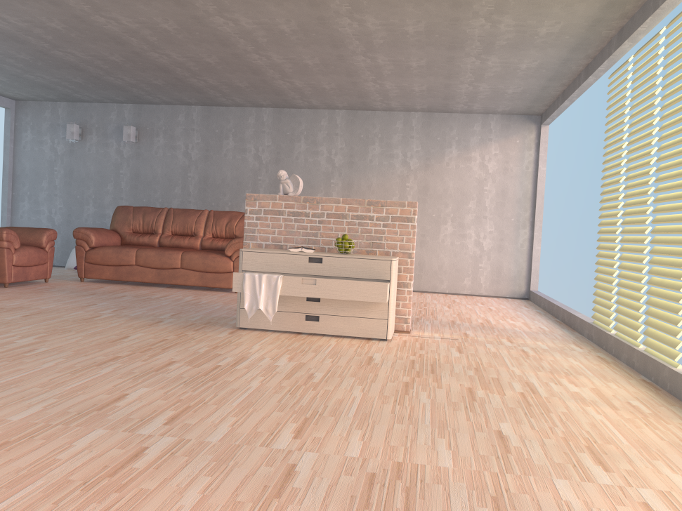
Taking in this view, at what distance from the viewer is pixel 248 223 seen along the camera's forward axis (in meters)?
5.15

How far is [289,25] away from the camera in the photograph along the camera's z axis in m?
5.16

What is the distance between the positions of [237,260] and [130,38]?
8.56 ft

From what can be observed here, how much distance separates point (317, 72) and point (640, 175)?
3.65 meters

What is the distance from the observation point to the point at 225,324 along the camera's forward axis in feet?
16.1

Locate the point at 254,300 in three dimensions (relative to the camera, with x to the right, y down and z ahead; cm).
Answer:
(-62, 32, 446)

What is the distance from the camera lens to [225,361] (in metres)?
3.60

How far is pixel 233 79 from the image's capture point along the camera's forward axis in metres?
7.22

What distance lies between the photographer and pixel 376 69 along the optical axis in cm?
642

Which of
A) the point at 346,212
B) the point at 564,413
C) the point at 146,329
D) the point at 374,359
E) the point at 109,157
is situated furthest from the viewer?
the point at 109,157

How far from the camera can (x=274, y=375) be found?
11.0 ft

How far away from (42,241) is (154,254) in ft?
4.01

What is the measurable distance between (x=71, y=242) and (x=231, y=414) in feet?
25.1

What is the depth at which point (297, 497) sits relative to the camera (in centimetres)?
185

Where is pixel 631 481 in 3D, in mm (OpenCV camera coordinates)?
(984, 769, 2121)

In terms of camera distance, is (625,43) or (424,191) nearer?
(625,43)

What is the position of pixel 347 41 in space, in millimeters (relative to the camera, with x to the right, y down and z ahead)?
(56, -1899, 5518)

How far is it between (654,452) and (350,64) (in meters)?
4.83

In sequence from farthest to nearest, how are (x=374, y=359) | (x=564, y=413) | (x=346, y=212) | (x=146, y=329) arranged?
(x=346, y=212)
(x=146, y=329)
(x=374, y=359)
(x=564, y=413)

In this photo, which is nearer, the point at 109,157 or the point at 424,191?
the point at 424,191

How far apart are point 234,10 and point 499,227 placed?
4.87 meters

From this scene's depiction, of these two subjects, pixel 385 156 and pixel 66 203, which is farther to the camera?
pixel 66 203

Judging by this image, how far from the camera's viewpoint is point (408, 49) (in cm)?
565
